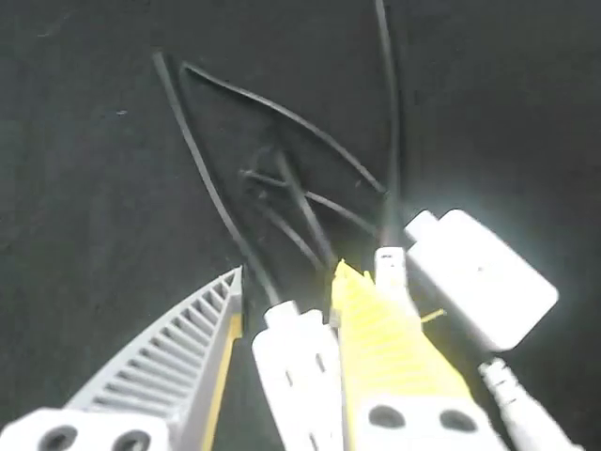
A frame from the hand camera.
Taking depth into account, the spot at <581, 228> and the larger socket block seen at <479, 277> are 59 mm apart.
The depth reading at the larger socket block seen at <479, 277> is 155 mm.
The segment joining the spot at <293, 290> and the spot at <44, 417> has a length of 112 mm.
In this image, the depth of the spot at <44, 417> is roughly 69 mm.
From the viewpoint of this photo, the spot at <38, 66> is 206 mm away.
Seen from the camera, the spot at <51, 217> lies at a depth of 184 mm.
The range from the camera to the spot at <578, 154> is 186 mm.
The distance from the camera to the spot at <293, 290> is 174 mm.
